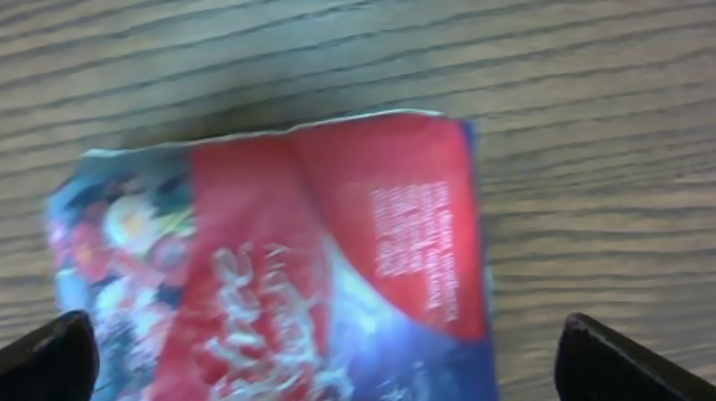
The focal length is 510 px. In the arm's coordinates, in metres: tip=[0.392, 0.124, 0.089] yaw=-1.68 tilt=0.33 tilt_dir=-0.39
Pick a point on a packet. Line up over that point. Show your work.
Packet: at (296, 285)
Spot straight below the gripper: (311, 278)
Error right in the picture ≈ -0.004 m
Error up in the picture ≈ -0.001 m
Picture right, in the arm's axes = (cos(yaw), sin(yaw)) = (cos(-1.68), sin(-1.68)) = (-0.109, -0.994)
Picture up, in the arm's axes = (-sin(yaw), cos(yaw)) = (0.994, -0.109)
Move = error right * picture right + error up * picture up = -0.004 * (-0.109, -0.994) + (-0.001) * (0.994, -0.109) = (-0.001, 0.004) m
Target = tip + move = (0.392, 0.124) + (-0.001, 0.004) = (0.391, 0.128) m
Distance to move = sqrt((-0.001)^2 + 0.004^2) = 0.004 m
Lined up before moving (within 0.02 m)? 0.004 < 0.02, so yes
